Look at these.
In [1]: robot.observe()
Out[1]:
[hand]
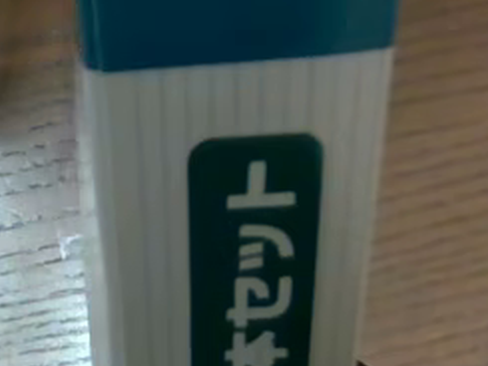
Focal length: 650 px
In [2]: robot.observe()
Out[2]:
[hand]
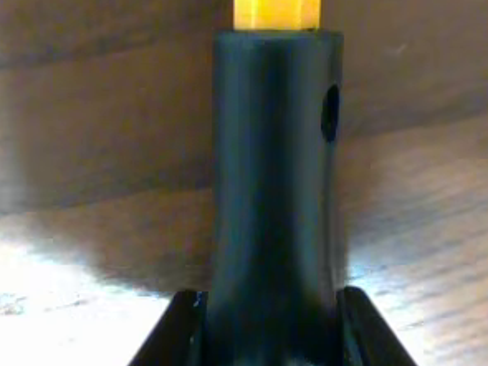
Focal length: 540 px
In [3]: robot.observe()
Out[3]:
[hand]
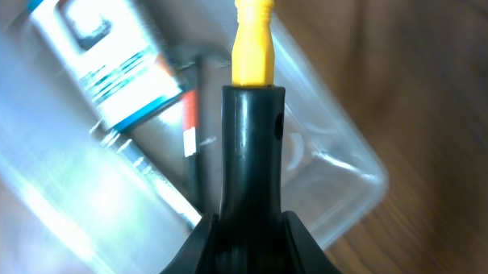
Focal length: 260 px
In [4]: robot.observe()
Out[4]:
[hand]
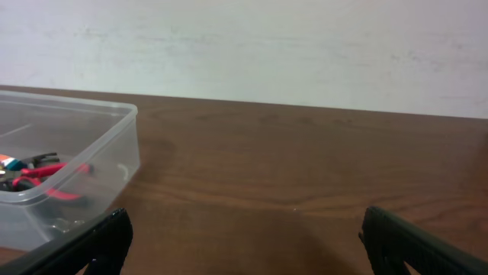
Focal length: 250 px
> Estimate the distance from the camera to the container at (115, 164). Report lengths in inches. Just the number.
12.0
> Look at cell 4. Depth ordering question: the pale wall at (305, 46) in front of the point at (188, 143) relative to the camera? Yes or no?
no
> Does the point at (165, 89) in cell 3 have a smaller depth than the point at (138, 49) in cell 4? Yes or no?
yes
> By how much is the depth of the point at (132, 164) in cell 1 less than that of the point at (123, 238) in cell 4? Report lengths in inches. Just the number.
1.9
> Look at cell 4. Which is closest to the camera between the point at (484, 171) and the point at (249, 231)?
point at (249, 231)
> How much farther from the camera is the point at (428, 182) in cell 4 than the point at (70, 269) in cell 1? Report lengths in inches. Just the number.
9.5
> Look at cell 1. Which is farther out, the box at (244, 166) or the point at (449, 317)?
point at (449, 317)
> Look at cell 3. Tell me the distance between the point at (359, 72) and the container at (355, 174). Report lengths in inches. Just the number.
4.1
